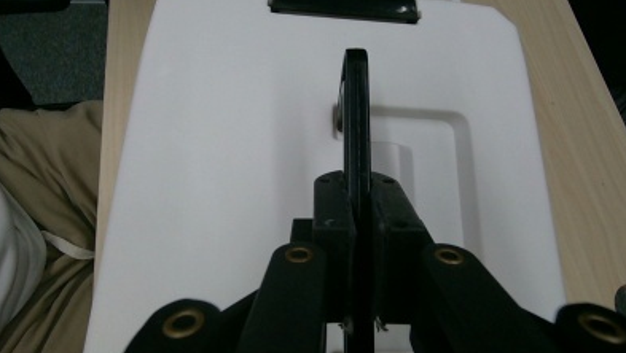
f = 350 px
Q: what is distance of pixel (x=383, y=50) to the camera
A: Its depth is about 5.9 in.
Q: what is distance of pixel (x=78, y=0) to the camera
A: Its depth is about 42.9 in.
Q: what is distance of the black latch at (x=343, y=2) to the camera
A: Its depth is about 5.9 in.
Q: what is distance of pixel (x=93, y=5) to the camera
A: Its depth is about 44.1 in.
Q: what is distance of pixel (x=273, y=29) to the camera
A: Its depth is about 5.9 in.
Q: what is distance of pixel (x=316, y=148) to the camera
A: Its depth is about 5.1 in.
